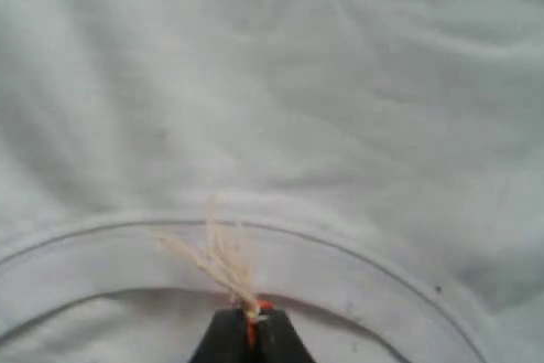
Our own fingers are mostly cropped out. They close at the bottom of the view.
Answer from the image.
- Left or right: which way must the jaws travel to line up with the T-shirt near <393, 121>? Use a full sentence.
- To bring the tool in line with the T-shirt near <393, 121>, nudge it right.
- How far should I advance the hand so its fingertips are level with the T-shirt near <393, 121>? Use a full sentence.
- Counting only the direction the gripper points, the T-shirt near <393, 121> is ahead of the jaw tips by 4 centimetres.
